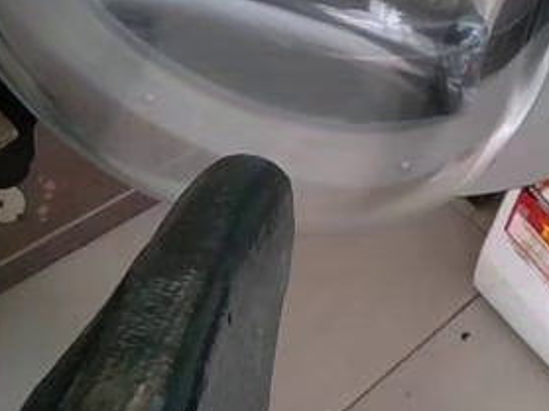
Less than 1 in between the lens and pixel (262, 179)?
No

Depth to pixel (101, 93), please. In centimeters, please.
34.7 cm

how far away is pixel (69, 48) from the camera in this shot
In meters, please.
0.334 m

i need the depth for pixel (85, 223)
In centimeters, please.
78.3 cm

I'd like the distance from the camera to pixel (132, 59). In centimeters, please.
33.2 cm

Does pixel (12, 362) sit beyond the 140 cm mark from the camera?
No

